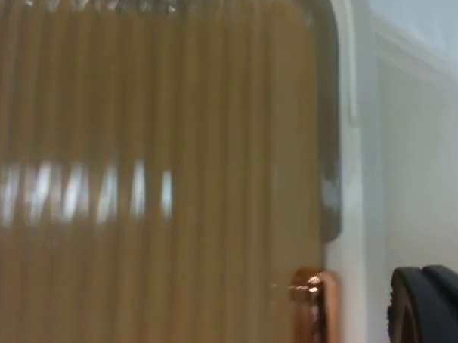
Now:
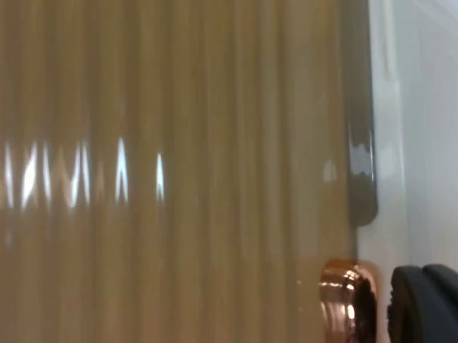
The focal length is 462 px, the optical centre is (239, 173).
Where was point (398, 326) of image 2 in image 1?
on the gripper
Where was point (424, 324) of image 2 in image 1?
on the gripper
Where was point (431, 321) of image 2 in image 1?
on the gripper
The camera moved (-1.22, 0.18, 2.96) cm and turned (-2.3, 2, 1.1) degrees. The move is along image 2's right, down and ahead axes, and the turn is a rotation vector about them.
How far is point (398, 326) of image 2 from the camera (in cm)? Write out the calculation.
Match in image 1: it moves with the camera, so can't triangulate
Depth by eye ≈ 11.3 cm
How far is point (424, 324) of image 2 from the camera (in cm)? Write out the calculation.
Match in image 1: it moves with the camera, so can't triangulate
Depth by eye ≈ 8.9 cm
